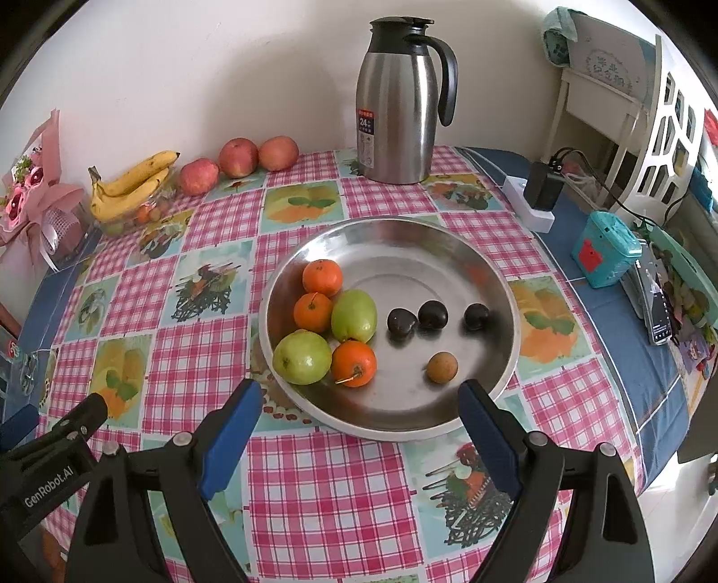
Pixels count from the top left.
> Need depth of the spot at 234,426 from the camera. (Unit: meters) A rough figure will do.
0.08 meters.
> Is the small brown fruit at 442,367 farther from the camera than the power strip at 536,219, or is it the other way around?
The power strip.
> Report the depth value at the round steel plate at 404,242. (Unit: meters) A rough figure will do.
0.31 meters.
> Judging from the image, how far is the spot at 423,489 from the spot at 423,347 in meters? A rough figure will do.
0.13 meters.
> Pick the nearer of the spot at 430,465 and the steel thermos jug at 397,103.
The spot at 430,465.
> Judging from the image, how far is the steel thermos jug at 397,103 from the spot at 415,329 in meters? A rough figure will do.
0.31 meters.
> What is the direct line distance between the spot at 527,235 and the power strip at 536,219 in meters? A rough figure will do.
0.03 meters.
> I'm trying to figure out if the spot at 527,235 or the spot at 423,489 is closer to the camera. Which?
The spot at 423,489.
